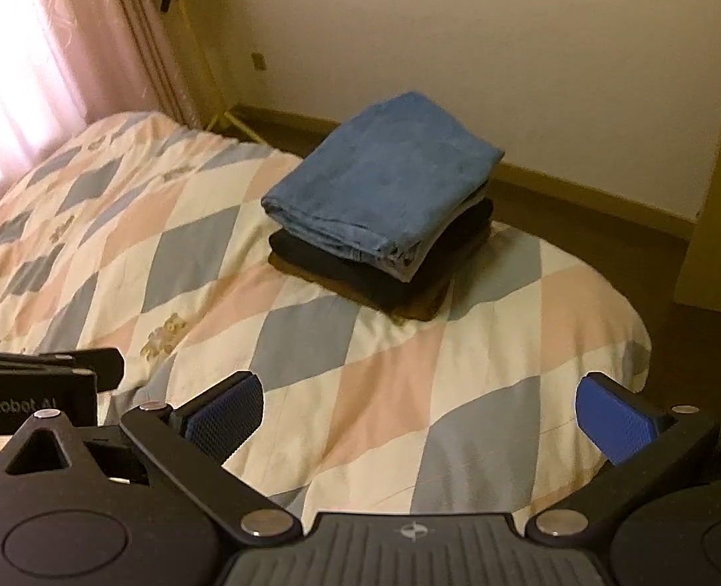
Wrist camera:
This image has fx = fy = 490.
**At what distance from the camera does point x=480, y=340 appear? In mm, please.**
About 548 mm

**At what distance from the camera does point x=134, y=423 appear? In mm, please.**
About 86 mm

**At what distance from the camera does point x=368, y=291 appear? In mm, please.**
About 608 mm

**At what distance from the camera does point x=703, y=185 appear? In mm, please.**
About 1185 mm

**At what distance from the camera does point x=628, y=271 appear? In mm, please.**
About 1295 mm

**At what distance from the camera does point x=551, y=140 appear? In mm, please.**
About 1448 mm

